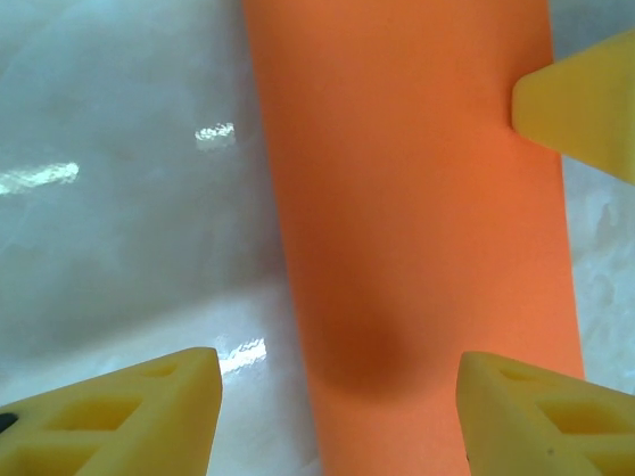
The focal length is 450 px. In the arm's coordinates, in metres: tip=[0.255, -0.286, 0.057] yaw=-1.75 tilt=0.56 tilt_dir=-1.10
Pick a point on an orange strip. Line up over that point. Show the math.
Orange strip: pixel (393, 39)
Where the gripper would land: (273, 306)
Error right in the image: about 0.019 m
Error up in the image: about 0.071 m
Image right, in the arm's axes = (cos(yaw), sin(yaw)) = (cos(-1.75), sin(-1.75)) = (-0.178, -0.984)
Image up, in the arm's axes = (-sin(yaw), cos(yaw)) = (0.984, -0.178)
Move = error right * image right + error up * image up = 0.019 * (-0.178, -0.984) + 0.071 * (0.984, -0.178) = (0.066, -0.031) m
Target = tip + move = (0.255, -0.286) + (0.066, -0.031) = (0.321, -0.317) m
Length of the move = sqrt(0.066^2 + (-0.031)^2) = 0.073 m
Lined up before moving (within 0.02 m)? 0.073 >= 0.02, so no
